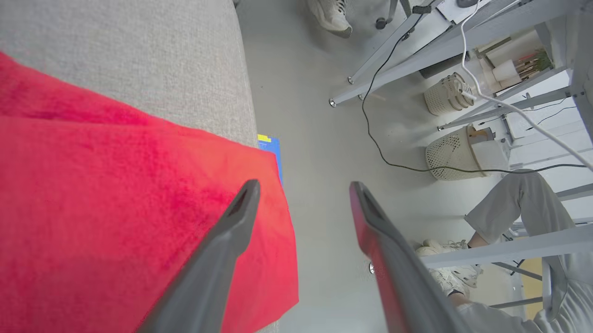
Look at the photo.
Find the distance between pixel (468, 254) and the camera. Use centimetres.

50.0

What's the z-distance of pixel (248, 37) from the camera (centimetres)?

91.8

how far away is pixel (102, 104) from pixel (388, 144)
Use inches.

51.3

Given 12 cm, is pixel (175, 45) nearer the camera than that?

no

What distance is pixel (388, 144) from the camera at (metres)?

1.274

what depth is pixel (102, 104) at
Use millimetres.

148

